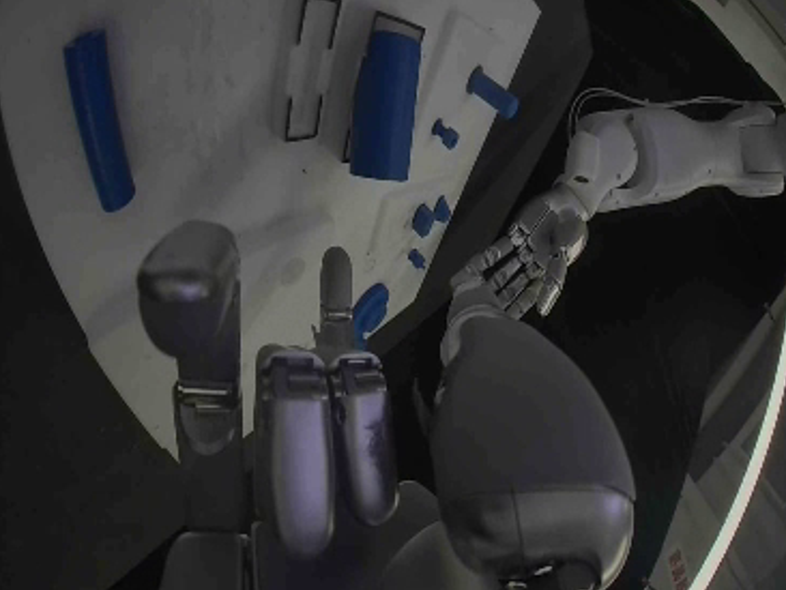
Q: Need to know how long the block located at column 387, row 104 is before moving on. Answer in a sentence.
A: It's 6.9 centimeters long.
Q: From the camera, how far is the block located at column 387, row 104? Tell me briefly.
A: Approximately 12.5 centimeters.
